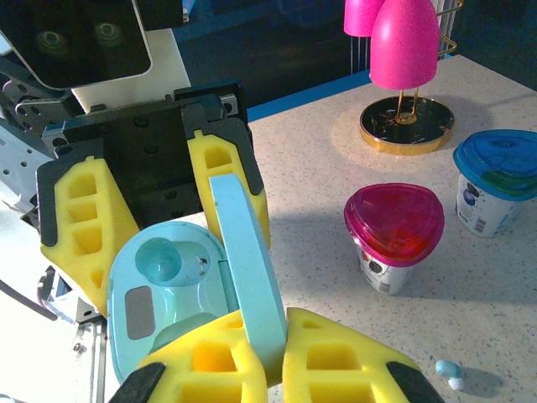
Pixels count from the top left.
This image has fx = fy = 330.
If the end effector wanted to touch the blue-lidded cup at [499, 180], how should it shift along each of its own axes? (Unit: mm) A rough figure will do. right by 238, down by 56, forward by 249
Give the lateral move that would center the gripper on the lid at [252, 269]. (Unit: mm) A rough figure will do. left by 5
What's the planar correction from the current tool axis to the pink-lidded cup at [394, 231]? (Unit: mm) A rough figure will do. right by 117, down by 89
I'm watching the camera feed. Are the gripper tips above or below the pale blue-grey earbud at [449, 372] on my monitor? above
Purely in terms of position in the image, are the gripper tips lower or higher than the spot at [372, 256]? lower
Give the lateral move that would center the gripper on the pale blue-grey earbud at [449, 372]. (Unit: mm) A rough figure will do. right by 167
